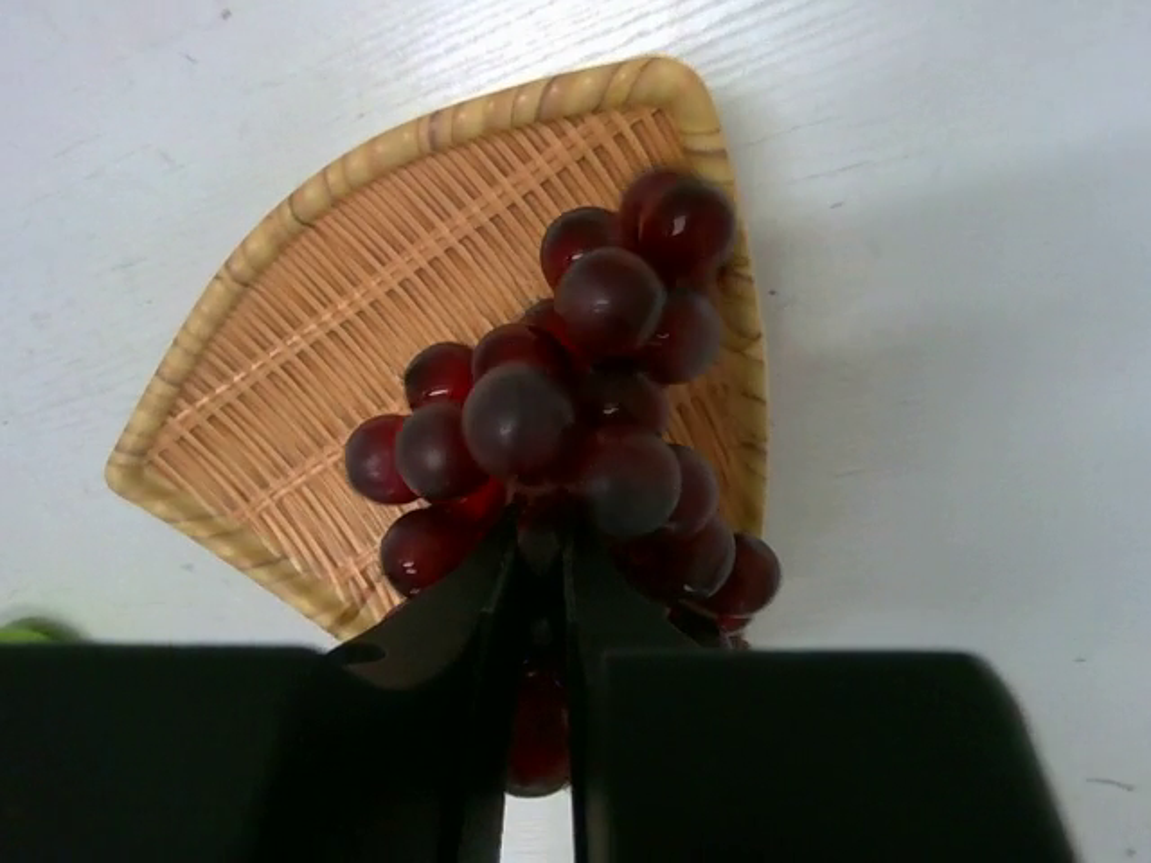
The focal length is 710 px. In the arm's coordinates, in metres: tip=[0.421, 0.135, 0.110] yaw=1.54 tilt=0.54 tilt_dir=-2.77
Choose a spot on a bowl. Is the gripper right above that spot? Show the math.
Bowl: at (306, 344)
Going straight down, the gripper lands at: (621, 389)
Gap right in the image ≈ -0.101 m
Gap up in the image ≈ 0.014 m
Image right, in the arm's axes = (cos(yaw), sin(yaw)) = (cos(1.54), sin(1.54)) = (0.031, 1.000)
Image up, in the arm's axes = (-sin(yaw), cos(yaw)) = (-1.000, 0.031)
Move = gap right × image right + gap up × image up = -0.101 × (0.031, 1.000) + 0.014 × (-1.000, 0.031) = (-0.017, -0.101) m
Target = tip + move = (0.421, 0.135) + (-0.017, -0.101) = (0.404, 0.034) m
Length of the move = √((-0.017)² + (-0.101)²) = 0.102 m
Lined up (within 0.02 m)? 0.102 ≥ 0.02, so no
